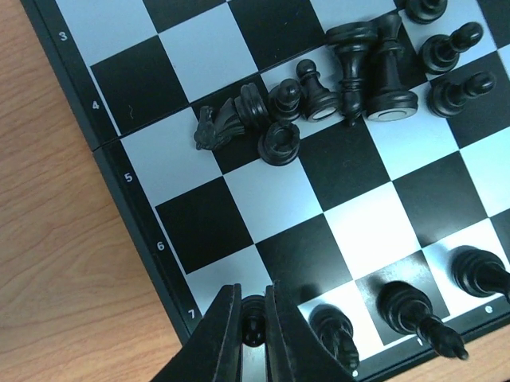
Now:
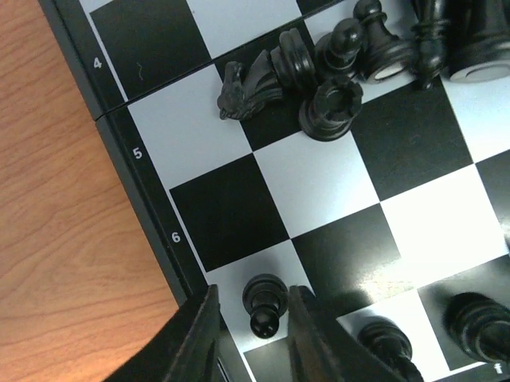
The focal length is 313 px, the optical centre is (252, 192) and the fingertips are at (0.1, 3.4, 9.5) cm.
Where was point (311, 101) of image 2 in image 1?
[265, 136]
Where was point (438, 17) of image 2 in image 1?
[355, 76]
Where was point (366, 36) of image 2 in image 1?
[303, 89]
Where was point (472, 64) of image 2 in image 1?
[379, 109]
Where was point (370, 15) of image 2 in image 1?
[308, 73]
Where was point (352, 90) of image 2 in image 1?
[292, 130]
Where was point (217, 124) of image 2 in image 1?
[194, 153]
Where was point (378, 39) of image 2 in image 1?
[314, 90]
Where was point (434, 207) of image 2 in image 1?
[364, 215]
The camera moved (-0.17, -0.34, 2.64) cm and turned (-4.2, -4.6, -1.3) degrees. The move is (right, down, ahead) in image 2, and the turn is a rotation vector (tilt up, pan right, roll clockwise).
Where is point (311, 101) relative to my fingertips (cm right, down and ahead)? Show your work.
In image 1: (265, 136)
Lens distortion: small
Without the rotation = (265, 136) rotated by (4.2, 4.6, 1.3) degrees = (292, 112)
Disparity in x = 292 - 311 = -19 px
Pixels from centre = 292 - 252 = 40 px
Depth = (focal length * move right - pixels from centre * move ahead) / disparity = (313 * (-0.17) - 40 * 2.64) / (-19) = (-53.21 - 105.6) / (-19) = -158.81 / (-19) = 8.4 cm
Right of the camera = (x - centre x) * depth / focal length = (311 - 252) * 8.4 / 313 = 1.6 cm
Down from the camera = (y - centre y) * depth / focal length = (101 - 192) * 8.4 / 313 = -2.4 cm
Offset = (right, down, depth) - fingertips = (1.6, -2.4, 8.4) - (0.1, 3.4, 9.5) = (1.5, -5.8, -1.1) cm
Between the fingers? no
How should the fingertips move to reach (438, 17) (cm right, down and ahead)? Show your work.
In image 1: (355, 76)
Lens distortion: small
Without the rotation = (355, 76) rotated by (4.2, 4.6, 1.3) degrees = (390, 48)
Disparity in x = 390 - 438 = -48 px
Pixels from centre = 390 - 252 = 138 px
Depth = (focal length * move right - pixels from centre * move ahead) / disparity = (313 * (-0.17) - 138 * 2.64) / (-48) = (-53.21 - 364.32) / (-48) = -417.53 / (-48) = 8.7 cm
Right of the camera = (x - centre x) * depth / focal length = (438 - 252) * 8.7 / 313 = 5.2 cm
Down from the camera = (y - centre y) * depth / focal length = (17 - 192) * 8.7 / 313 = -4.9 cm
Offset = (right, down, depth) - fingertips = (5.2, -4.9, 8.7) - (0.1, 3.4, 9.5) = (5.1, -8.3, -0.8) cm
Between the fingers? no
